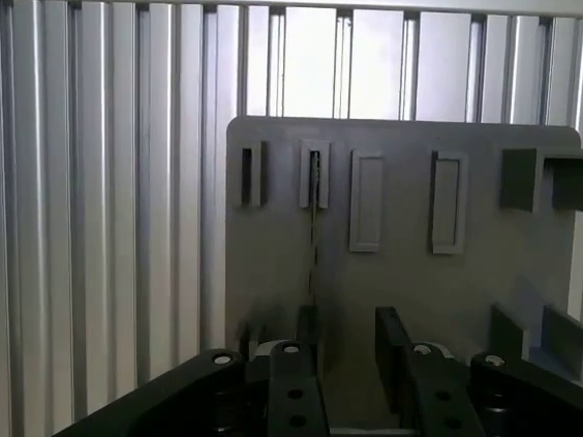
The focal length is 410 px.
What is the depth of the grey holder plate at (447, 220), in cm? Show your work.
True size ≈ 20.6 cm
Edge pixels: (227, 269), (569, 278)
Apparent size = sqrt((569 - 227)^2 + (278 - 269)^2) = 342 px
Distance from the camera = focal length * true size / apparent size = 410 * 20.6 / 342 = 24.7 cm
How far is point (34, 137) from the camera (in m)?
0.245
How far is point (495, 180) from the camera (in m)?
0.238
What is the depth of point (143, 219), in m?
0.250
